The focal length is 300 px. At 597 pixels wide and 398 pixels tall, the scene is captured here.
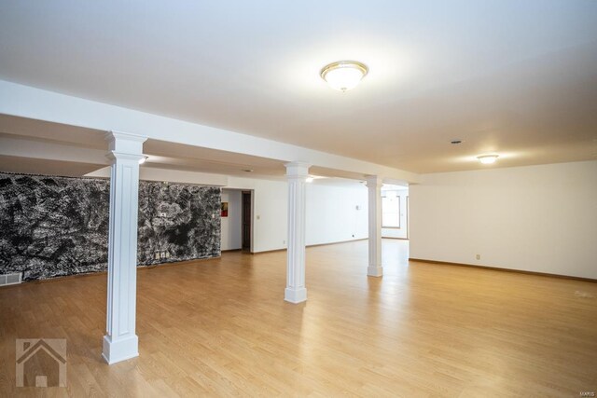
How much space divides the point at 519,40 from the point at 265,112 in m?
2.09

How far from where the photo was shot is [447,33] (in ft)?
5.46

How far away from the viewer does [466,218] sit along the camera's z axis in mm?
7781

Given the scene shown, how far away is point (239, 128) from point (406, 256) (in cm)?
750

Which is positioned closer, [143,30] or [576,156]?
[143,30]

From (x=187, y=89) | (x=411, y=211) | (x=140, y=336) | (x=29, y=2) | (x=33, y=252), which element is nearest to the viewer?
(x=29, y=2)

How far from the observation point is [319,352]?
305 centimetres

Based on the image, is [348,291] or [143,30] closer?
[143,30]

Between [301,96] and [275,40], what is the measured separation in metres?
0.88

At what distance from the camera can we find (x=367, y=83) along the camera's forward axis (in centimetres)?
234

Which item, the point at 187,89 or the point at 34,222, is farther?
the point at 34,222

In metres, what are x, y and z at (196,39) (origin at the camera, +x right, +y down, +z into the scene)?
(-0.60, -0.93, 1.75)

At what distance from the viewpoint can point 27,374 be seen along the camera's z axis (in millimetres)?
2613

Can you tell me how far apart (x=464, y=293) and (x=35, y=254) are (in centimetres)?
812

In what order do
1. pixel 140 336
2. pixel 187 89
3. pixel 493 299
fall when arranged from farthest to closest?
pixel 493 299 > pixel 140 336 > pixel 187 89

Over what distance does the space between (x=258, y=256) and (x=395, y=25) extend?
318 inches

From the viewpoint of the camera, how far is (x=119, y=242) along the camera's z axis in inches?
113

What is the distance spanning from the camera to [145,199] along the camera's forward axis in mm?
7410

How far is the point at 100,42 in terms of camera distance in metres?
1.79

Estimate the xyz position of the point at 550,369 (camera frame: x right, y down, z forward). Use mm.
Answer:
(2301, 1557, 2736)

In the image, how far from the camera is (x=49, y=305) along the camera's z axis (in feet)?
14.7

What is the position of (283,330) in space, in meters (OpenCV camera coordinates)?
(-0.19, 1.58, 3.61)

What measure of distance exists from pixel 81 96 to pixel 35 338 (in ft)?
8.96
